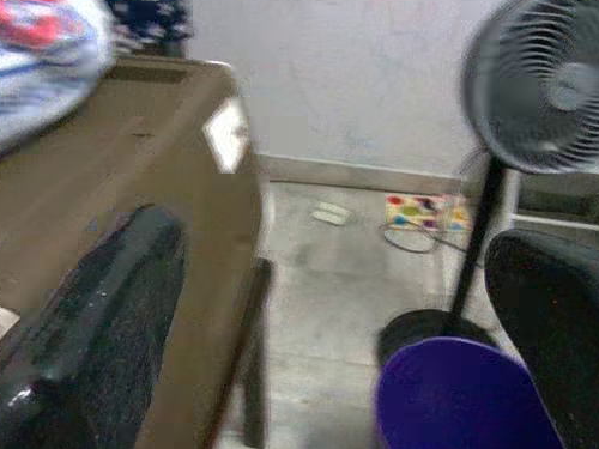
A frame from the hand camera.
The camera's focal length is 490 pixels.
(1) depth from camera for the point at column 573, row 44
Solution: 62.3 centimetres
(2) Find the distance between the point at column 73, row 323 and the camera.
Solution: 6.2 centimetres
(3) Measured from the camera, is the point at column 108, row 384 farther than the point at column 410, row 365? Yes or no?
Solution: no
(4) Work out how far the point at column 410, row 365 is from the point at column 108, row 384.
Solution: 77.2 centimetres
